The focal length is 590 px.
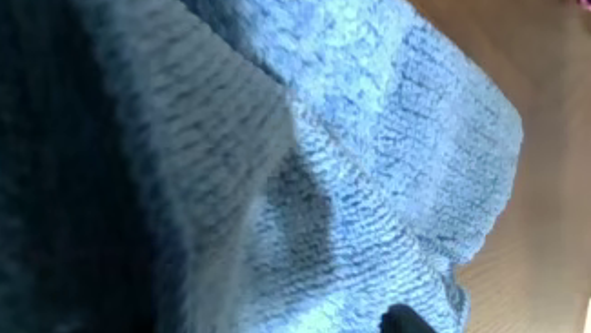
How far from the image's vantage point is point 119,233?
0.08 metres

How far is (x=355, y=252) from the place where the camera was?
0.403ft

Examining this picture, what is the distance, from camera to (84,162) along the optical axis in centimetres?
7.1

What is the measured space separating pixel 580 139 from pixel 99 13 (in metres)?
0.53

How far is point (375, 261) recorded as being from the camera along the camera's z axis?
0.13 metres

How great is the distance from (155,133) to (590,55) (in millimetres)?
511

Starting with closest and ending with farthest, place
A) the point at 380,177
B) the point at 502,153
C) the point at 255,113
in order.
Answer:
the point at 255,113
the point at 380,177
the point at 502,153

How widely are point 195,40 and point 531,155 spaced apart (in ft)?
1.07

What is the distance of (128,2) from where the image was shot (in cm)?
6.3

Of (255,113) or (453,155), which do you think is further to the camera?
(453,155)

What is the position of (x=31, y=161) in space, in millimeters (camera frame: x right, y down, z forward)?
(-31, -1, 67)

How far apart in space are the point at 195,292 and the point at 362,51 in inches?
2.73

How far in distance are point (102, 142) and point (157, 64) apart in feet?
0.04

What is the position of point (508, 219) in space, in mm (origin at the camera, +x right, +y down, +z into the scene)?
(118, 29, 337)

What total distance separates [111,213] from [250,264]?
0.111 ft

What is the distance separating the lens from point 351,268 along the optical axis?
124 mm

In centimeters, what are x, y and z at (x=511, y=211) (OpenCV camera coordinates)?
(12.3, 2.5, 34.3)

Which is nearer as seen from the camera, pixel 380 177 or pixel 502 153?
pixel 380 177

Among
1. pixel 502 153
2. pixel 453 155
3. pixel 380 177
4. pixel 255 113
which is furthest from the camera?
pixel 502 153

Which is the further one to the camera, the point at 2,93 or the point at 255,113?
the point at 255,113

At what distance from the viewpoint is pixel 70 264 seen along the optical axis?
7.4 cm

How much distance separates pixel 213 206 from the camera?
0.08 m

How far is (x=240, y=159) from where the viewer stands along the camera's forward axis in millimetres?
84
